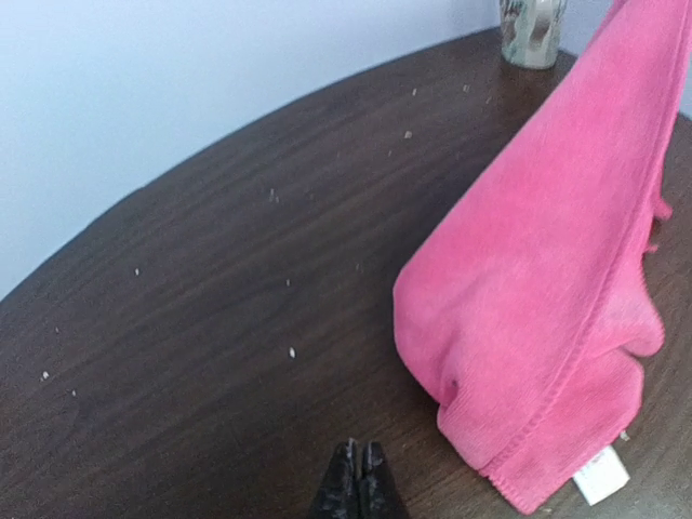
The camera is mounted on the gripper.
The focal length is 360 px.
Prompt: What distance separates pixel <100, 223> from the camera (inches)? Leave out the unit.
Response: 13.8

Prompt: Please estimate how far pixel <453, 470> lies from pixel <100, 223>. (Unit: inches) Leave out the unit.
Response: 16.7

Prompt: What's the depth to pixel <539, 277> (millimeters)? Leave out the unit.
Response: 147

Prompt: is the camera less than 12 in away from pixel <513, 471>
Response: yes

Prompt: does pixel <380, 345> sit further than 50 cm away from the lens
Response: no

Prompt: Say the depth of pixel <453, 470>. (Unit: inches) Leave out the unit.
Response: 6.5

